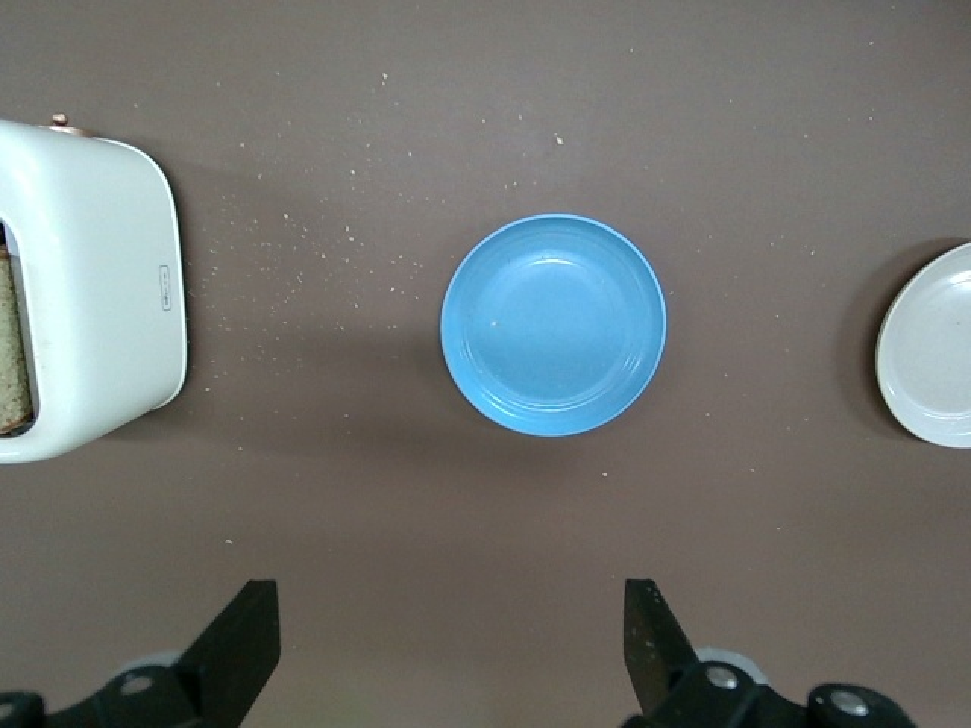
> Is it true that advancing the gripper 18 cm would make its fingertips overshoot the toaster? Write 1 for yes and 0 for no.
0
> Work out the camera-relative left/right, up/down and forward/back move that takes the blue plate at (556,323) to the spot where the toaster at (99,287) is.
32.6 cm to the left, 1.4 cm up, 13.5 cm back
